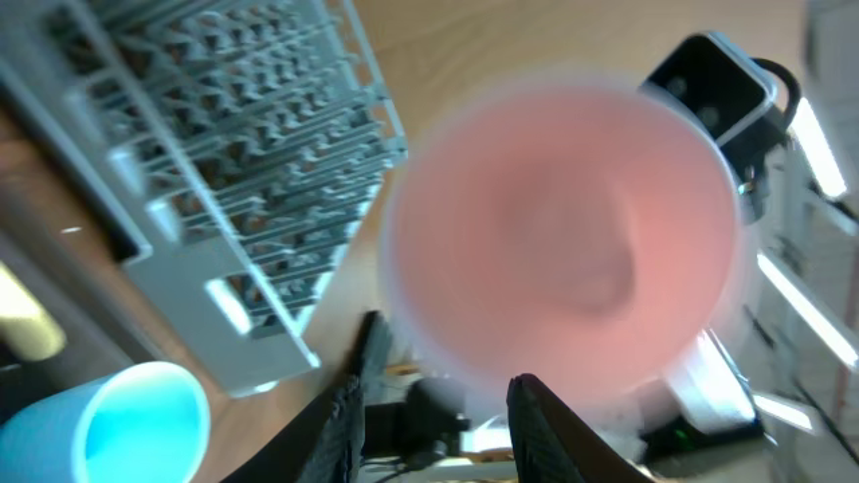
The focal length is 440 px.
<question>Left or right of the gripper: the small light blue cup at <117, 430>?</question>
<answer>Left.</answer>
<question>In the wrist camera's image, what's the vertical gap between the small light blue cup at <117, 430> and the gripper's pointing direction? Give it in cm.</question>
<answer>Down 14.7 cm.</answer>
